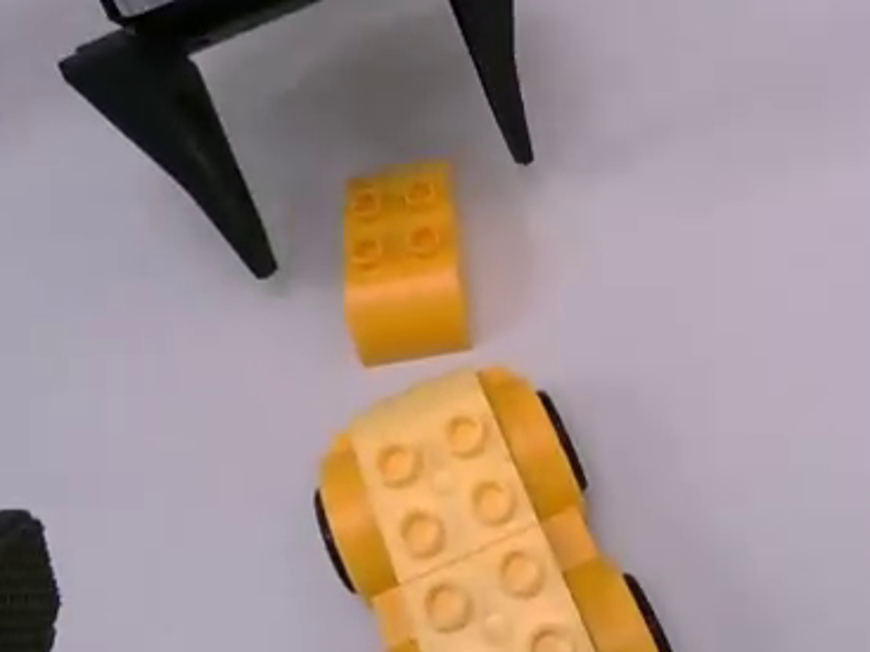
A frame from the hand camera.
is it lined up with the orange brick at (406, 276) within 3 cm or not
No.

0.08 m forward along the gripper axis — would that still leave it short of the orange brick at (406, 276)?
Yes.

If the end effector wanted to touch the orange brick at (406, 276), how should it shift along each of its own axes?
Left by 2.4 cm, then down by 5.2 cm, then forward by 15.0 cm.

